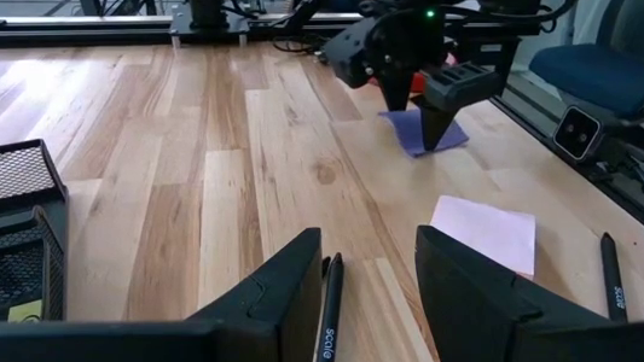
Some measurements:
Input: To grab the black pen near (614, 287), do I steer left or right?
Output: right
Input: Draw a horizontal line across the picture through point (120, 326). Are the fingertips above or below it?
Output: above
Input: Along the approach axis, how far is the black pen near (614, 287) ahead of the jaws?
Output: about 13.3 cm
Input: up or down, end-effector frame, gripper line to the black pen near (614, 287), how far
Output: 10.9 cm down
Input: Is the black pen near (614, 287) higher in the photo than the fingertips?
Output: no
